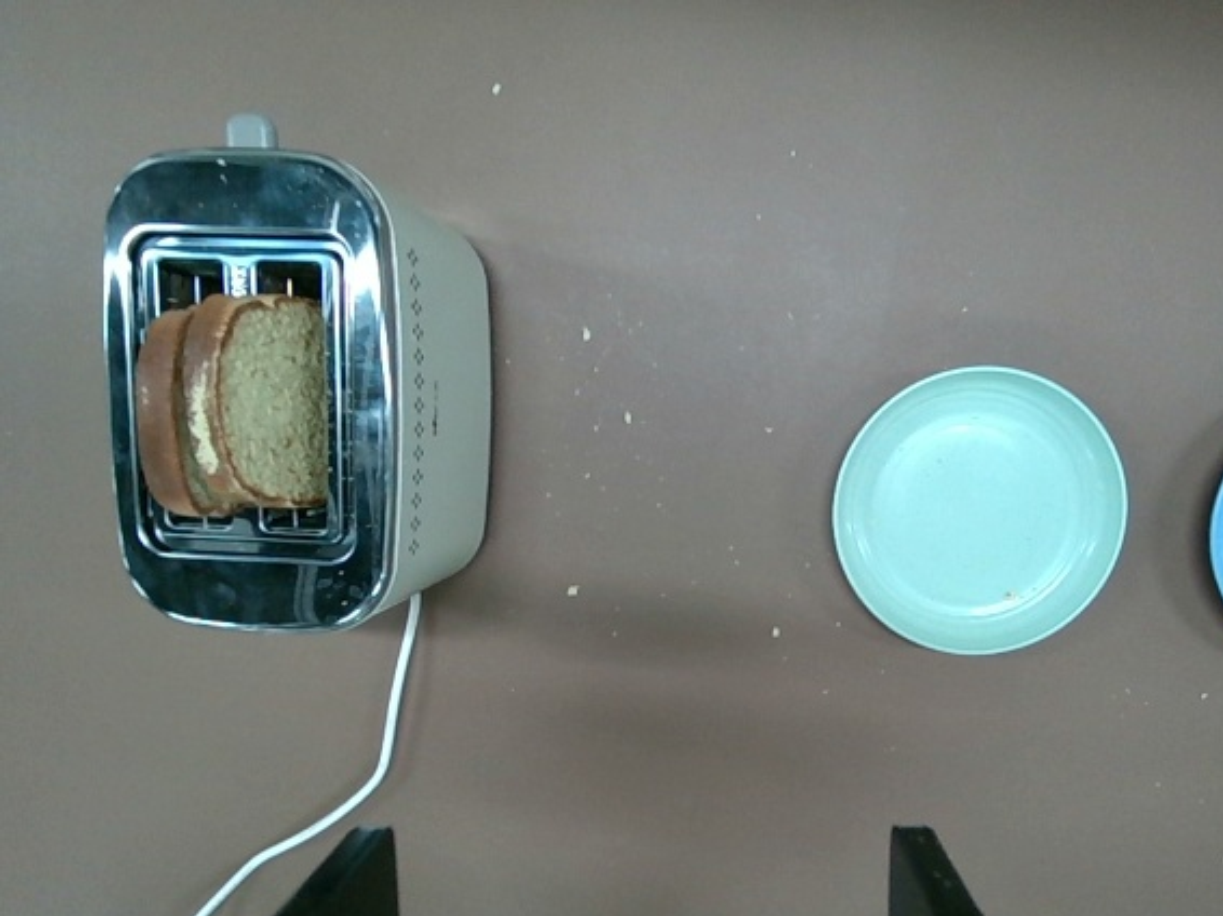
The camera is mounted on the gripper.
Query: If someone looks at this photo as it is, which side, left or right, should they search for the toaster?
Result: left
Query: Does dragging the toaster rightward take it away from the middle of the image?
Result: no
